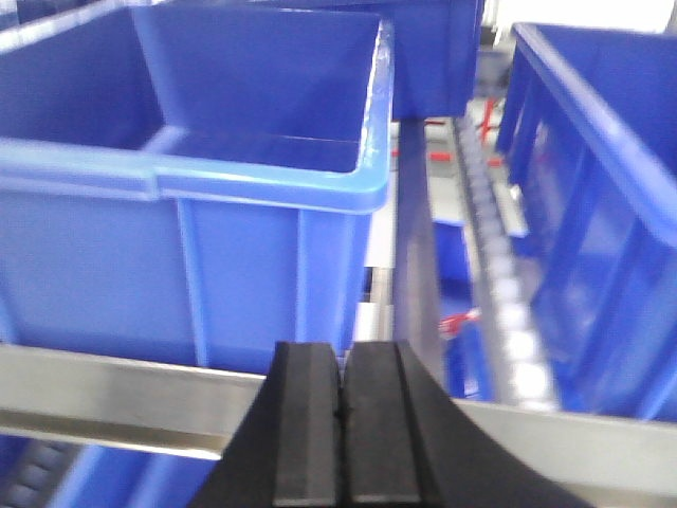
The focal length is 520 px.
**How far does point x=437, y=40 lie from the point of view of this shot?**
0.677m

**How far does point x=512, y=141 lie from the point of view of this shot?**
0.631m

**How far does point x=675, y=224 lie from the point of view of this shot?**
0.253m

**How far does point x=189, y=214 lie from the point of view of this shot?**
0.291m

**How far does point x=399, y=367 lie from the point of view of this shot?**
0.104m

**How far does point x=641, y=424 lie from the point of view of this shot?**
0.331m

